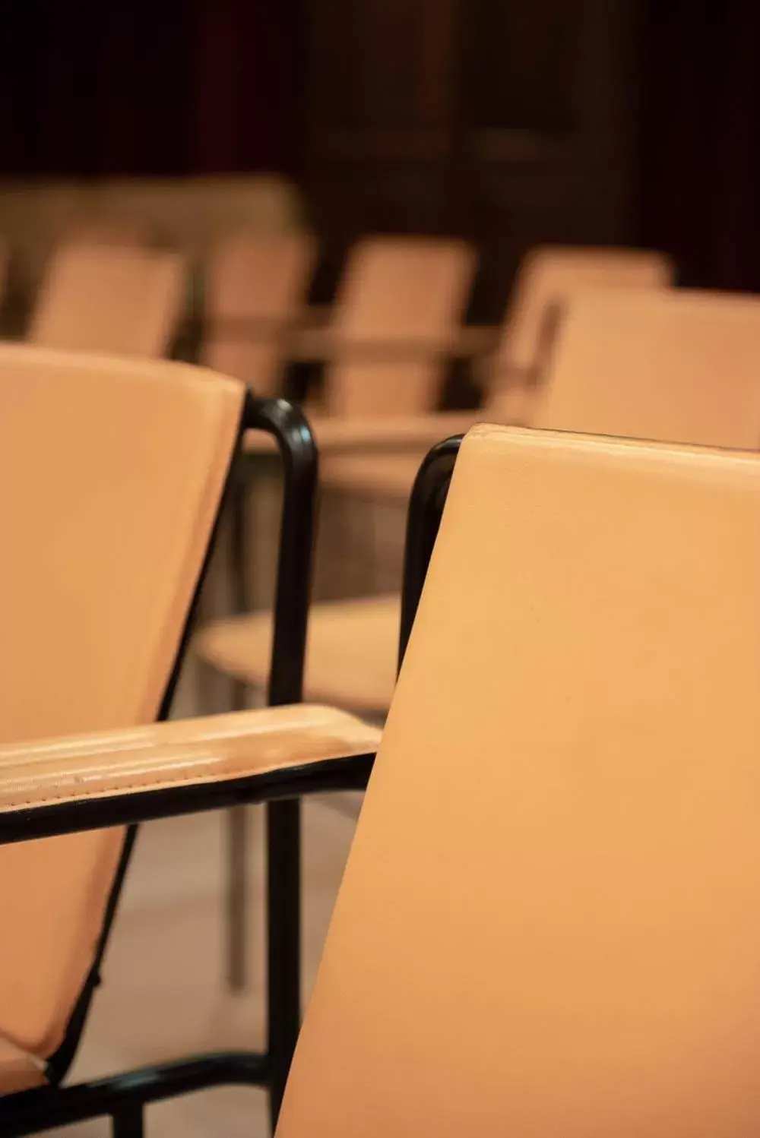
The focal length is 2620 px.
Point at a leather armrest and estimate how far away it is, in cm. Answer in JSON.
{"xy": [378, 431], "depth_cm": 352.0}
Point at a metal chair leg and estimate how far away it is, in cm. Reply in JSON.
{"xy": [239, 813], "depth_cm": 340.5}
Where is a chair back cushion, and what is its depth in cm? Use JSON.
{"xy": [400, 319], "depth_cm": 487.0}
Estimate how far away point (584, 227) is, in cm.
614.8
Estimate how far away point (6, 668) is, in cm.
249.3
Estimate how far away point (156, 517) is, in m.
2.43
